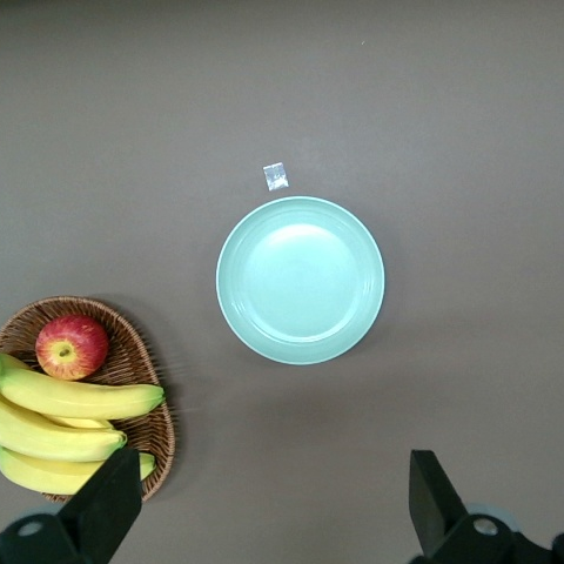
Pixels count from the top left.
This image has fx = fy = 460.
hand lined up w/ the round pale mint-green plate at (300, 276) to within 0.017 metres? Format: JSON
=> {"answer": false}
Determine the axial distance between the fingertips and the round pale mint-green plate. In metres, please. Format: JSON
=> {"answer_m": 0.388}
